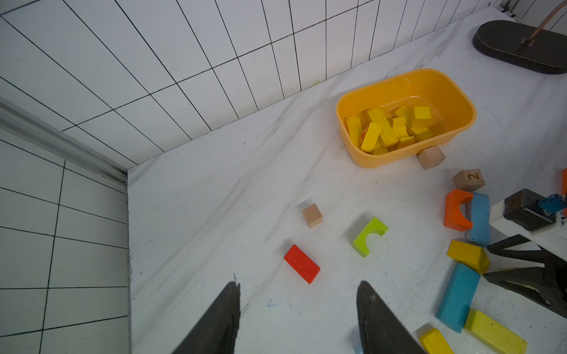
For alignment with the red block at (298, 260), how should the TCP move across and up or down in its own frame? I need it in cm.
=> To line the gripper up with the red block at (298, 260) in its own frame, it should move 0.9 centimetres right and 17.9 centimetres down.
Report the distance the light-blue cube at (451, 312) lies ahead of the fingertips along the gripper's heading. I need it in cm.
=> The axial distance from the jaws to the light-blue cube at (451, 312) is 11.5 centimetres.
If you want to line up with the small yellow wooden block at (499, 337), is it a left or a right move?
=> The small yellow wooden block at (499, 337) lies to the gripper's right.
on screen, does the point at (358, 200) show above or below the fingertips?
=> The point at (358, 200) appears above the fingertips in the shot.
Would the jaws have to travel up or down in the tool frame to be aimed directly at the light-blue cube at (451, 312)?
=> For pointing at the light-blue cube at (451, 312), the required vertical shift in the tool frame is down.
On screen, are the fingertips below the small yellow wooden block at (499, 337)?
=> No.
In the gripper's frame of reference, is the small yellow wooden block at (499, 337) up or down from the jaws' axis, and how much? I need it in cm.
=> The up/down move of the end effector in its own frame that lines it up with the small yellow wooden block at (499, 337) is 21.1 centimetres down.
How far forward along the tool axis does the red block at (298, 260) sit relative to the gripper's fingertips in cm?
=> Moving straight along its axis, the tool tip reaches the level of the red block at (298, 260) after 17.8 centimetres.
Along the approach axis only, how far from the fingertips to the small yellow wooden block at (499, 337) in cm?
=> In the pointing direction, the distance still to close between the jaws and the small yellow wooden block at (499, 337) is 8.3 centimetres.
